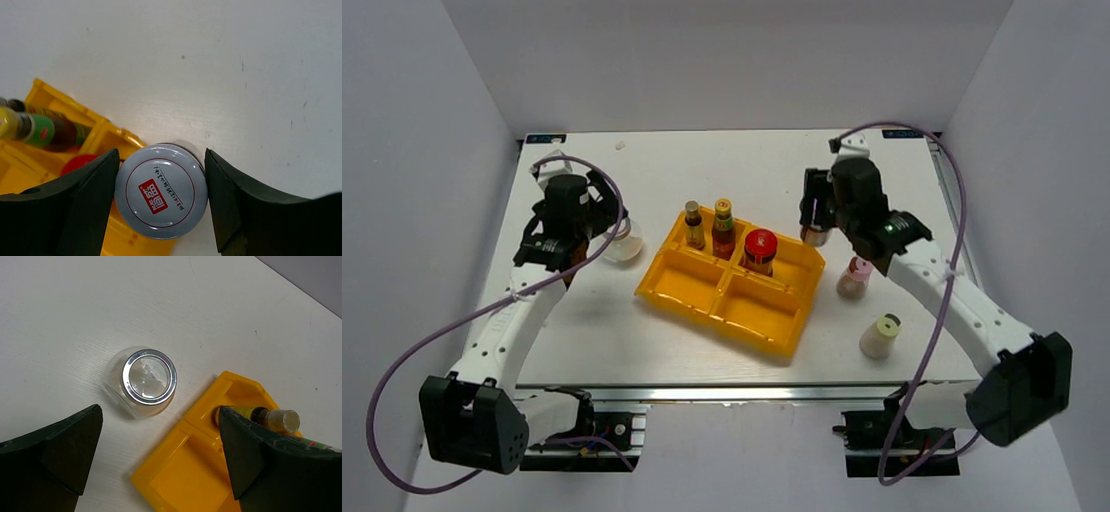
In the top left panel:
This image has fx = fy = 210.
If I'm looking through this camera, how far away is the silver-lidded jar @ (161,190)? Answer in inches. approx. 4.9 in
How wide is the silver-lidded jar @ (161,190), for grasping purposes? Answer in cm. approx. 5.8 cm
